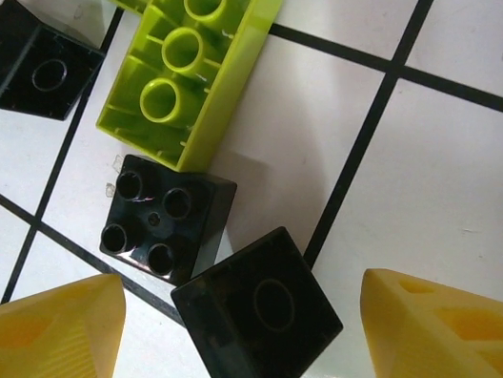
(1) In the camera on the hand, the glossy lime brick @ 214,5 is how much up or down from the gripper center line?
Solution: Up 6.2 centimeters
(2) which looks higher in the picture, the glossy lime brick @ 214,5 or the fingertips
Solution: The glossy lime brick @ 214,5
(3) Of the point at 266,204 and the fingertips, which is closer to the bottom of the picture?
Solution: The fingertips
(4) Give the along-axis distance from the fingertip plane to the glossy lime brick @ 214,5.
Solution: 5.3 centimeters
